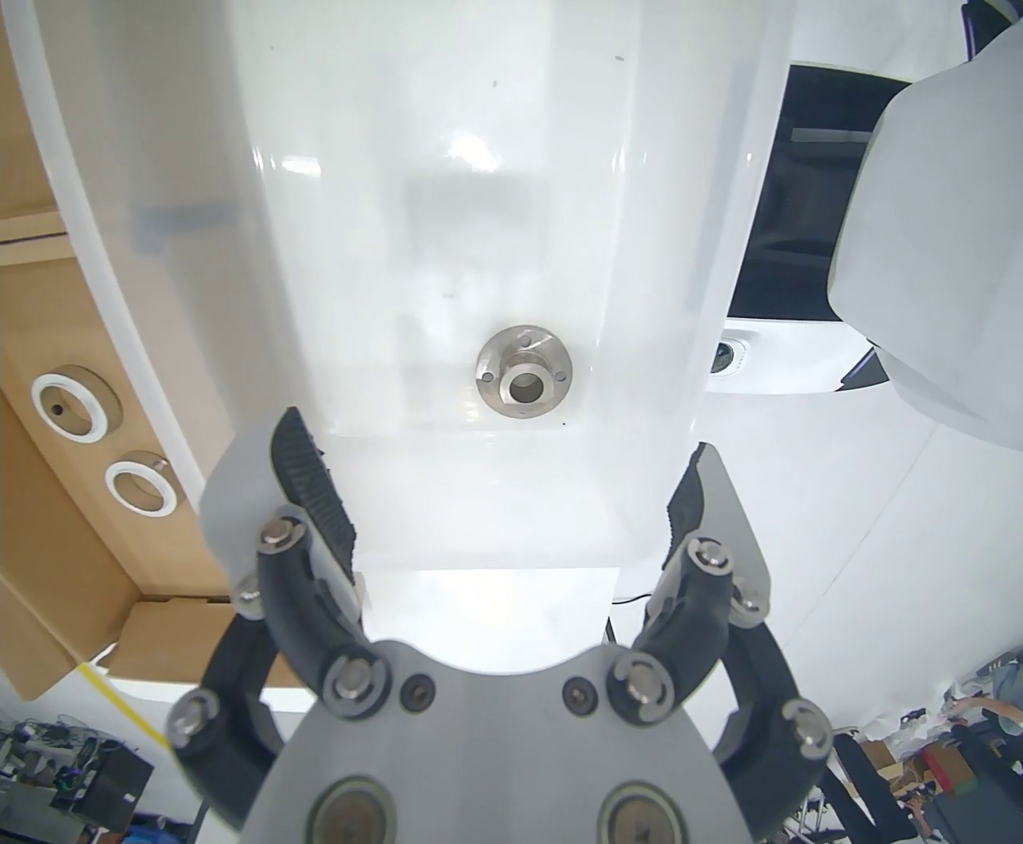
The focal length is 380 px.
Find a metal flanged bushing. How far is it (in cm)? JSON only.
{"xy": [523, 368], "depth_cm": 19.9}
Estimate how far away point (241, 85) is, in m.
0.15
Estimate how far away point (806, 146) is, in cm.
42.4
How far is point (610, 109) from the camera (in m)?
0.16
